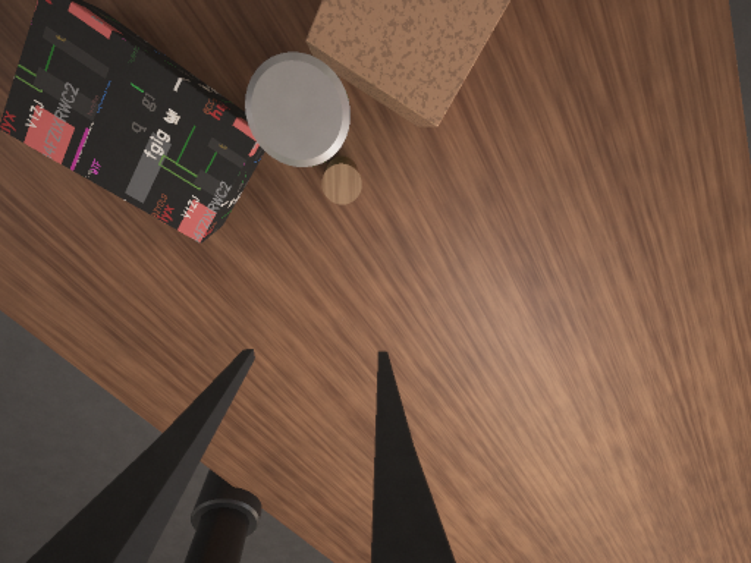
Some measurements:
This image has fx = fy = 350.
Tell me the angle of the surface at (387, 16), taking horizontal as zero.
0 deg

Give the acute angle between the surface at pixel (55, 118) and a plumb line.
90 deg

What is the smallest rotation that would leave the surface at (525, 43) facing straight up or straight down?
0 deg

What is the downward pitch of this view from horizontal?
65 deg

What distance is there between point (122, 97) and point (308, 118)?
6.0 in

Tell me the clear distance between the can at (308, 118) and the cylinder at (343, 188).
0.3 in

